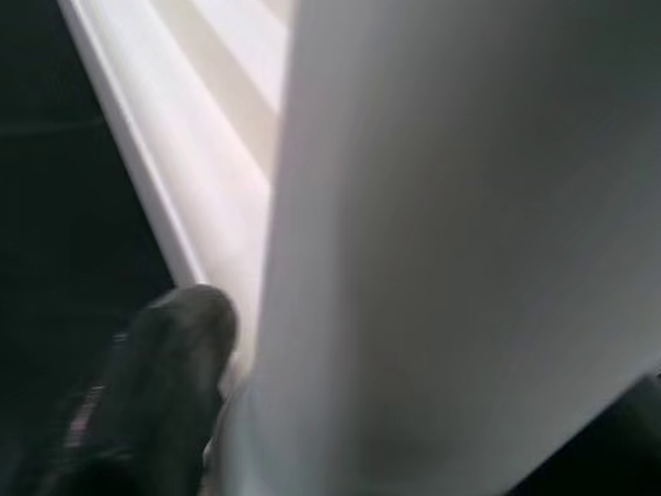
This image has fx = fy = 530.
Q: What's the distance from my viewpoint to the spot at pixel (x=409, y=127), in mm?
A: Its depth is about 44 millimetres.
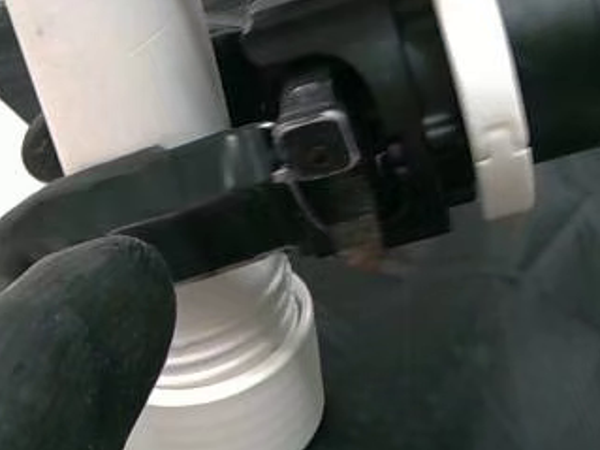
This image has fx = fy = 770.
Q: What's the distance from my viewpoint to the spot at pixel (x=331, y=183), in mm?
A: Its depth is about 126 millimetres.
